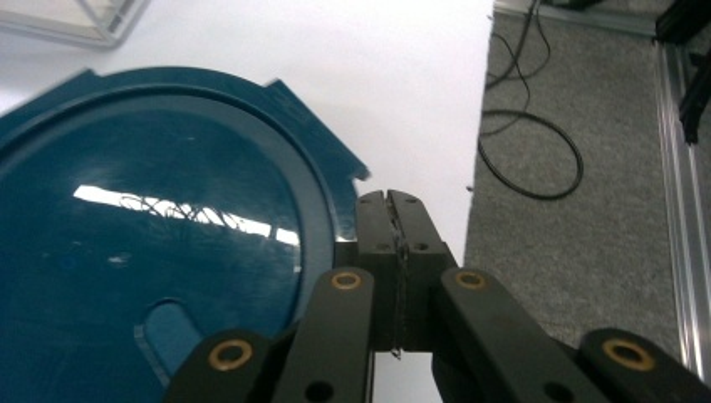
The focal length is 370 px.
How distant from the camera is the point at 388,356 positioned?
0.570 feet

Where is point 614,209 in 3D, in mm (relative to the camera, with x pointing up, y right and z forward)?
(-21, 689, 960)

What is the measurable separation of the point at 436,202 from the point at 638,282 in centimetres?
97.6

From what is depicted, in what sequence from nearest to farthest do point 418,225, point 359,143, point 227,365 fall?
point 227,365, point 418,225, point 359,143

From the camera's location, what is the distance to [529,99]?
1.075 meters

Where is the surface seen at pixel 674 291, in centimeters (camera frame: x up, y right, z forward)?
(-22.1, 78.4, 88.7)

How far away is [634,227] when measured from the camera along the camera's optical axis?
3.097 ft

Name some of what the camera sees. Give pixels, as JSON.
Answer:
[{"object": "lid", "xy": [151, 244]}]

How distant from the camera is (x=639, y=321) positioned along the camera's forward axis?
859 millimetres

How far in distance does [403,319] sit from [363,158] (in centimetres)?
13.5

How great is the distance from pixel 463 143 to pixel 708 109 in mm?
1274

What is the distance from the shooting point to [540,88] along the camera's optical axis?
1.091 metres

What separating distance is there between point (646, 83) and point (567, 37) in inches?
10.71

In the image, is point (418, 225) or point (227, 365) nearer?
point (227, 365)

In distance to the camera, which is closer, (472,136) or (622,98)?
(472,136)

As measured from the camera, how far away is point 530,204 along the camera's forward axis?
3.139ft

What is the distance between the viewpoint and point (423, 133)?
0.695ft

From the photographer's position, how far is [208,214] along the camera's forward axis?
16.7 centimetres
